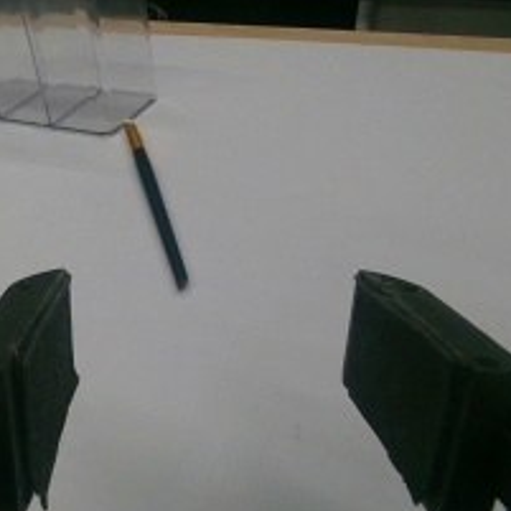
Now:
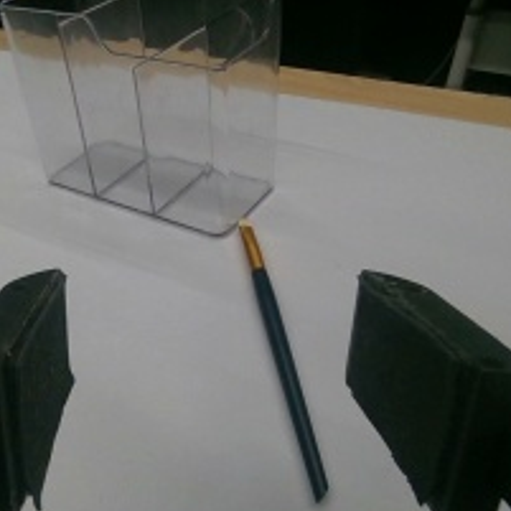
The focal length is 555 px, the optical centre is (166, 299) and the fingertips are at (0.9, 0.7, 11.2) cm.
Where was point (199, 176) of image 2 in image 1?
[89, 98]
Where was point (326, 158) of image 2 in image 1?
[204, 79]
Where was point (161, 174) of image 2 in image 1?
[56, 98]
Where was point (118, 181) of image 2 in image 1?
[19, 106]
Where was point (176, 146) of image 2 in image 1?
[68, 77]
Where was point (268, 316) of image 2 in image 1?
[147, 185]
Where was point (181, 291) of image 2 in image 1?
[74, 176]
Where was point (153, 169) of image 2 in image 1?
[49, 95]
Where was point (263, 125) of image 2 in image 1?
[141, 57]
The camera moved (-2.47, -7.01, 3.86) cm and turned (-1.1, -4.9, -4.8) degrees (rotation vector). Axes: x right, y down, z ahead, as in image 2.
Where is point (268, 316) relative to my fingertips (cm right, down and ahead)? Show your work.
Same point in image 1: (147, 185)
Lens distortion: small
With the camera's turn undone = (147, 185) rotated by (1.1, 4.9, 4.8) degrees = (205, 174)
Parallax in y = 174 - 316 = -142 px
Pixels from centre = 174 - 299 = -125 px
Depth = (focal length × move down - pixels from centre × move ahead) / parallax = (555 × (-7.01) - (-125) × 3.86) / (-142) = (-3890.55 - (-482.5)) / (-142) = -3408.05 / (-142) = 24.0 cm
Right of the camera = (x - centre x) × depth / focal length = (268 - 166) × 24.0 / 555 = 4.4 cm
Down from the camera = (y - centre y) × depth / focal length = (316 - 299) × 24.0 / 555 = 0.7 cm
Offset = (right, down, depth) - fingertips = (4.4, 0.7, 24.0) - (0.9, 0.7, 11.2) = (3.5, 0.0, 12.8) cm
If I closed now, would that point be between the fingertips? no
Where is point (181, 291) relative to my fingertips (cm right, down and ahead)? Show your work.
Same point in image 1: (74, 176)
Lens distortion: small
With the camera's turn undone = (74, 176) rotated by (1.1, 4.9, 4.8) degrees = (133, 161)
Parallax in y = 161 - 291 = -130 px
Pixels from centre = 161 - 299 = -138 px
Depth = (focal length × move down - pixels from centre × move ahead) / parallax = (555 × (-7.01) - (-138) × 3.86) / (-130) = (-3890.55 - (-532.68)) / (-130) = -3357.87 / (-130) = 25.8 cm
Right of the camera = (x - centre x) × depth / focal length = (181 - 166) × 25.8 / 555 = 0.7 cm
Down from the camera = (y - centre y) × depth / focal length = (291 - 299) × 25.8 / 555 = -0.4 cm
Offset = (right, down, depth) - fingertips = (0.7, -0.4, 25.8) - (0.9, 0.7, 11.2) = (-0.2, -1.1, 14.6) cm
If I closed now, would that point be between the fingertips? no
